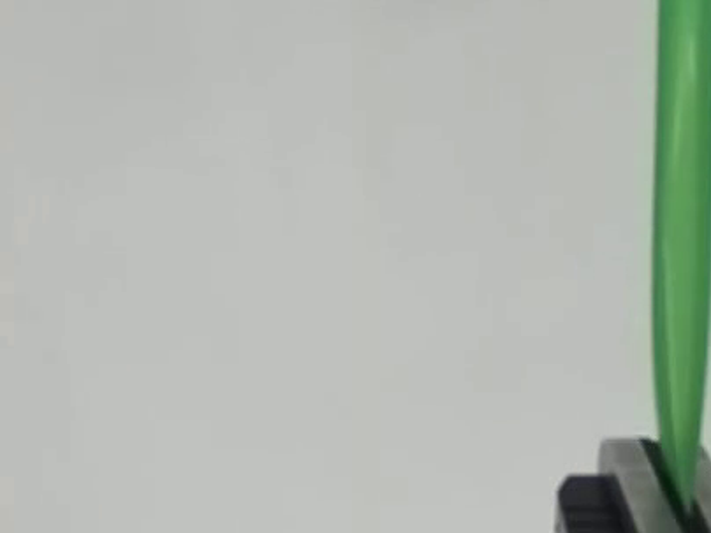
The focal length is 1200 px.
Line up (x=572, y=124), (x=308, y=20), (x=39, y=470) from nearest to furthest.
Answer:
(x=572, y=124), (x=308, y=20), (x=39, y=470)

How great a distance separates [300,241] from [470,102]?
0.057 m

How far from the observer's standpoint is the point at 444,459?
0.299 meters

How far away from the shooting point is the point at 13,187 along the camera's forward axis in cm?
34.0

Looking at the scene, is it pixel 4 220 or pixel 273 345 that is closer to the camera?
pixel 273 345

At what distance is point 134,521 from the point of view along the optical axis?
0.344 meters

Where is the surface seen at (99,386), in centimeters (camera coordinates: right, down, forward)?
(-7.1, 3.4, 34.1)

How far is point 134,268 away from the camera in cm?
32.8

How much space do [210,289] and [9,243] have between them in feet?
0.213

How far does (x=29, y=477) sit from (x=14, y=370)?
0.033 metres

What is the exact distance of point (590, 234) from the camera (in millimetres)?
273

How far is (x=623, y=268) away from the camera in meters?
0.271

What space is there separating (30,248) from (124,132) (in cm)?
4.7

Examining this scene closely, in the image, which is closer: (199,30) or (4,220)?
(199,30)

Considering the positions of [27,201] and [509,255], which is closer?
[509,255]

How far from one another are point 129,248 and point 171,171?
26 mm

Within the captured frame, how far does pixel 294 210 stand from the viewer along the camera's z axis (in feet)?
0.997

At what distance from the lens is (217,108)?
0.308m

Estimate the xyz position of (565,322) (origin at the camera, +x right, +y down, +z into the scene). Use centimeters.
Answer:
(4.9, 1.3, 27.9)

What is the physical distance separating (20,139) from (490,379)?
0.145 m

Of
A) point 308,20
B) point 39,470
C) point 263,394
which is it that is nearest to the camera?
point 308,20

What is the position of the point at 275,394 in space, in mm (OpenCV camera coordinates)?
(-21, 34, 316)

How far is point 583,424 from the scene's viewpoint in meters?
0.281
